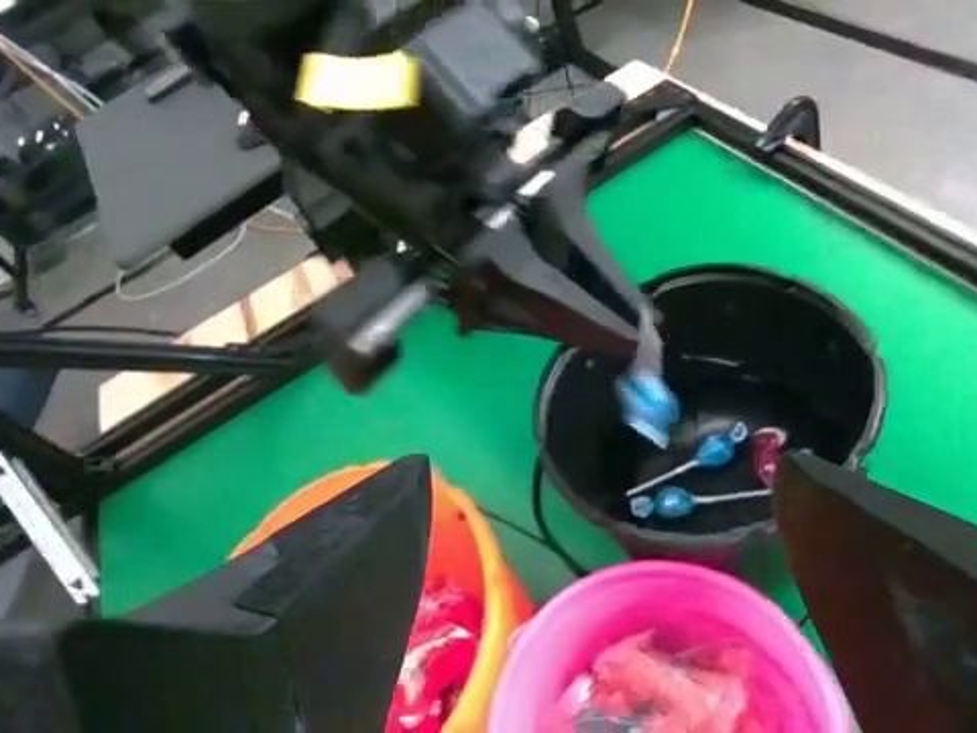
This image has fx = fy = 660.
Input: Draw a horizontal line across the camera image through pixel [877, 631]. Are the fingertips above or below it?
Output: Above.
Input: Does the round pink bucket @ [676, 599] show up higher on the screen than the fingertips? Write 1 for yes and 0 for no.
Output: 0.
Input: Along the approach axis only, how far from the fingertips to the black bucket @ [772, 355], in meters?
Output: 0.302 m.
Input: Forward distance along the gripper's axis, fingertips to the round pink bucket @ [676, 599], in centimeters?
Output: 16.3 cm.
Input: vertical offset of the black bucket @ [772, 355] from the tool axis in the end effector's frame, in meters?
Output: Down: 0.084 m.
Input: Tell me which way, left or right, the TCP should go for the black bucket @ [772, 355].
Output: Right.
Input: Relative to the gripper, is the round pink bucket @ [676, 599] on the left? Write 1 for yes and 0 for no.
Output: 0
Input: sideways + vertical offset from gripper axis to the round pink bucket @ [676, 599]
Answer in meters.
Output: Right: 0.050 m, down: 0.160 m.
